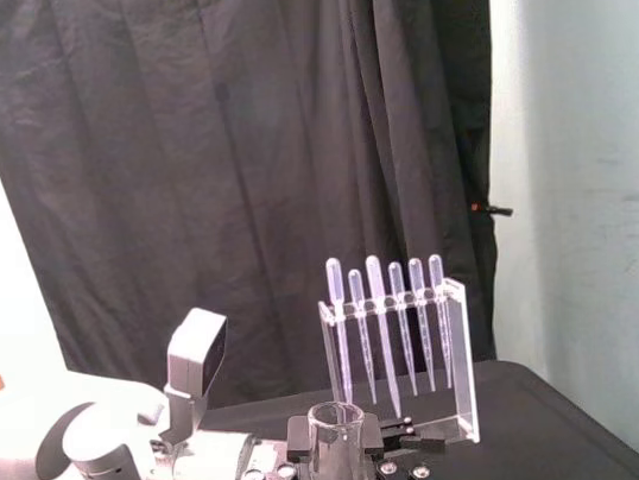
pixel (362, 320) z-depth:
51.9 cm
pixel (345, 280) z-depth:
113.1 cm
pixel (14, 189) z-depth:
128.4 cm
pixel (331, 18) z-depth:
105.0 cm
